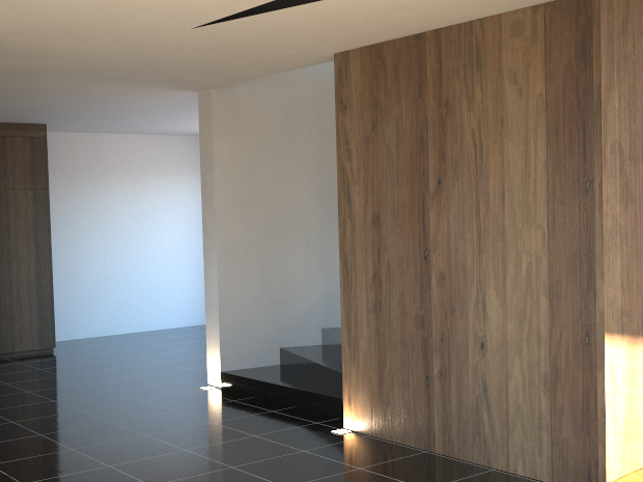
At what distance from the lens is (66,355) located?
1054 centimetres

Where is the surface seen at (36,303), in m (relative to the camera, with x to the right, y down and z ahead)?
(-3.33, 0.73, 10.65)

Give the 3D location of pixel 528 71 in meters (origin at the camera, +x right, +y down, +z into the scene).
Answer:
(1.16, -0.96, 5.24)

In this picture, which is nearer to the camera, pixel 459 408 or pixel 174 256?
pixel 459 408

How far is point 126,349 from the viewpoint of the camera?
10.8 metres

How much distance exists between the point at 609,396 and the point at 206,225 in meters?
5.01

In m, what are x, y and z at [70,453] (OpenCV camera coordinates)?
(-1.70, 1.43, 6.12)

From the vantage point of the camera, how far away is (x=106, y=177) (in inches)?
478

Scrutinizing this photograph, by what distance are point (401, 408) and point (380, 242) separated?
113 cm

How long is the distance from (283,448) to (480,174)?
2237 millimetres

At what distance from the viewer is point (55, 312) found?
11709 mm

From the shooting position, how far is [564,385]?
5129 mm

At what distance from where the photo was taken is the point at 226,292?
327 inches

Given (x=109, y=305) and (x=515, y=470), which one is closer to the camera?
(x=515, y=470)

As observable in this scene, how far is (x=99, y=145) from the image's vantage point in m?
12.1

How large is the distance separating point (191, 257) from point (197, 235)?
12.8 inches

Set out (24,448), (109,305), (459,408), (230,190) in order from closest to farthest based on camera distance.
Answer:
(459,408)
(24,448)
(230,190)
(109,305)

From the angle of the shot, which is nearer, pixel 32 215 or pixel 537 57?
pixel 537 57

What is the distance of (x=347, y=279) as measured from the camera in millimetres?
6531

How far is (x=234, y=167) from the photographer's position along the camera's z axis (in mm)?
8327

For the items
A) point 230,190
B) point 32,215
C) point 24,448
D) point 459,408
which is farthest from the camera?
point 32,215

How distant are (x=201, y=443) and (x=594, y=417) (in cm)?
270

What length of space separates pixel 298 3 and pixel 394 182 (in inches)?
56.1
